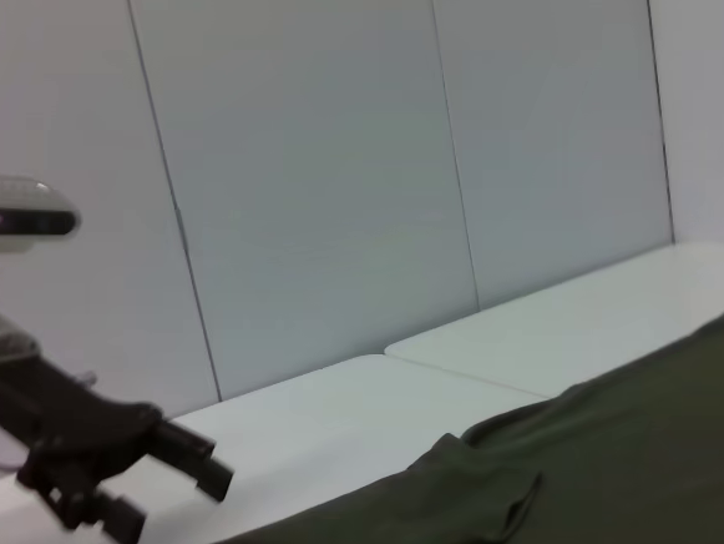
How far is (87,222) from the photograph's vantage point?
80.1 centimetres

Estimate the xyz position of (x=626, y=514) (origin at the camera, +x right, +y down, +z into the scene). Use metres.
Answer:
(0.160, 0.146, 0.458)

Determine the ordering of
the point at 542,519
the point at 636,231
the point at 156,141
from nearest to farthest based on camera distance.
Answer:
the point at 542,519 → the point at 156,141 → the point at 636,231

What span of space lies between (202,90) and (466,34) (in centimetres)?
38.6

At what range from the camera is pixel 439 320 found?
3.428 feet

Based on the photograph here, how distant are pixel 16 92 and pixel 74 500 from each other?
1.554ft

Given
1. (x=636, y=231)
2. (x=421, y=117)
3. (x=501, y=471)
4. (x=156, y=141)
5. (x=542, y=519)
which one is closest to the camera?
(x=542, y=519)

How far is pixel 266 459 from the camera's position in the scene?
68.3cm

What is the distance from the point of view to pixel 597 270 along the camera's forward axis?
1172mm

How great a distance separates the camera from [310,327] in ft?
3.090

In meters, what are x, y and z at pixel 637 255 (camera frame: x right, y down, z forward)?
(0.445, -0.027, 1.222)

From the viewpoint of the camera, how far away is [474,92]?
1046mm

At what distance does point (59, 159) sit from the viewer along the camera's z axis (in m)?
0.784

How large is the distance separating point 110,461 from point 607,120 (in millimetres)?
938

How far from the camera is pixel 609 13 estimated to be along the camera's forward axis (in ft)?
3.770

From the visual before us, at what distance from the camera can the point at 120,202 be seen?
0.818 m

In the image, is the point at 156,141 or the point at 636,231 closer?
the point at 156,141

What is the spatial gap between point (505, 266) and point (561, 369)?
35.7cm

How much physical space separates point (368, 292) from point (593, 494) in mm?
525

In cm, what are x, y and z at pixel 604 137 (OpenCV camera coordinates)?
(37.5, -20.7, 116.9)

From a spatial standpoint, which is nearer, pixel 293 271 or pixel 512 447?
pixel 512 447

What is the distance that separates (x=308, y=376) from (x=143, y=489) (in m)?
0.285

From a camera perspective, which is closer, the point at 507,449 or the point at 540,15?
the point at 507,449
